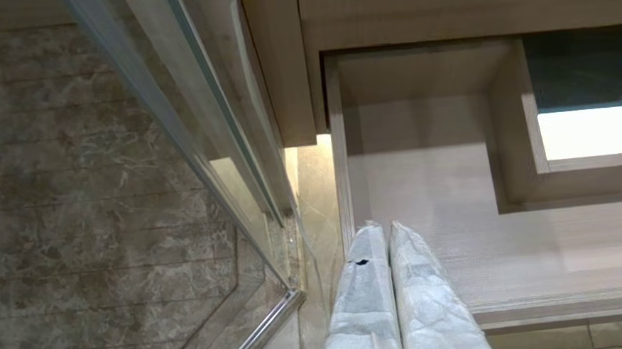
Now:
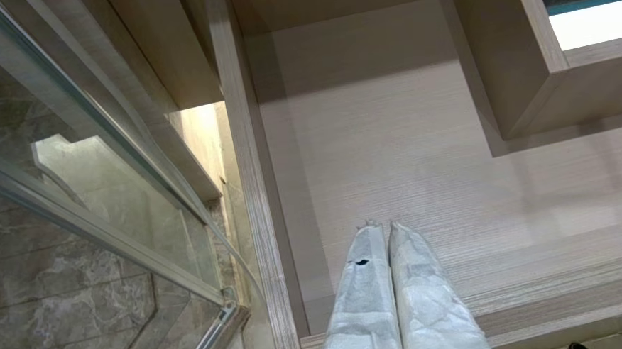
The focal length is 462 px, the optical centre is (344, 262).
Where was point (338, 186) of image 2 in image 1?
[391, 220]
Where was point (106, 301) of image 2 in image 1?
[201, 273]
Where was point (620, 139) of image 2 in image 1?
[587, 213]
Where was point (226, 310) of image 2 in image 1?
[291, 292]
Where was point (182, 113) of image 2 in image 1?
[285, 150]
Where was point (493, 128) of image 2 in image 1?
[502, 195]
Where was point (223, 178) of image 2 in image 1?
[296, 193]
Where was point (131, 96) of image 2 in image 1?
[267, 145]
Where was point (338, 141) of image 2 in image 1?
[395, 189]
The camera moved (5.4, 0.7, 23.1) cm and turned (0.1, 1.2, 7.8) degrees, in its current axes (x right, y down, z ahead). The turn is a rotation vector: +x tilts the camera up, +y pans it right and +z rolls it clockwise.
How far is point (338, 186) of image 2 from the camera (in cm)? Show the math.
Same point in image 1: (391, 220)
Lens distortion: small
Corrected for the turn = (391, 220) rotated by (-0.1, -1.2, -7.8) degrees = (375, 216)
Disparity in x = 375 - 338 = 37 px
Pixels from centre = 375 - 344 = 31 px
Depth = (focal length * move right - pixels from centre * move ahead) / disparity = (462 * 5.4 - 31 * 23.1) / 37 = (2494.8 - 716.1) / 37 = 1778.7 / 37 = 48.1 cm
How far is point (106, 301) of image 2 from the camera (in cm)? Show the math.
Same point in image 1: (201, 273)
Lens distortion: small
Corrected for the turn = (201, 273) rotated by (-0.1, -1.2, -7.8) degrees = (193, 294)
Disparity in x = 193 - 106 = 87 px
Pixels from centre = 193 - 344 = -151 px
Depth = (focal length * move right - pixels from centre * move ahead) / disparity = (462 * 5.4 - (-151) * 23.1) / 87 = (2494.8 - (-3488.1)) / 87 = 5982.9 / 87 = 68.8 cm
